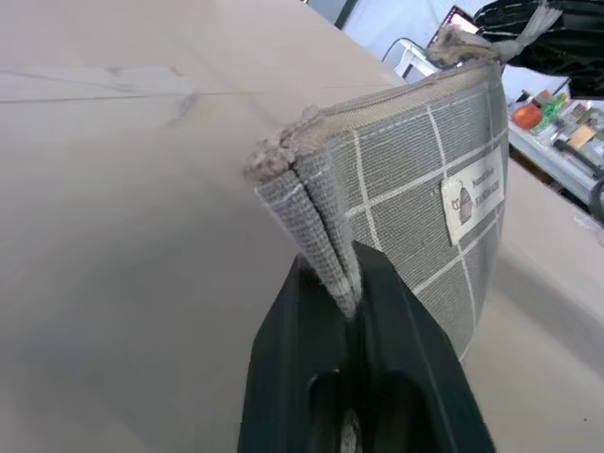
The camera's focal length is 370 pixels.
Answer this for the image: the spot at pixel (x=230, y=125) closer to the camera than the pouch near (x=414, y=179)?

no

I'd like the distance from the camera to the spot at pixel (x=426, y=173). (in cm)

approx. 12.5 centimetres

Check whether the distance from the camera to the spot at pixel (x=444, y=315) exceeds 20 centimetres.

no

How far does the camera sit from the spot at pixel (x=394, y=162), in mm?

approx. 112 millimetres

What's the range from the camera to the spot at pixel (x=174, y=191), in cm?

approx. 17.4 centimetres

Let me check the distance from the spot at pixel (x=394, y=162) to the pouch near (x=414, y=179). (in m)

approx. 0.013 metres

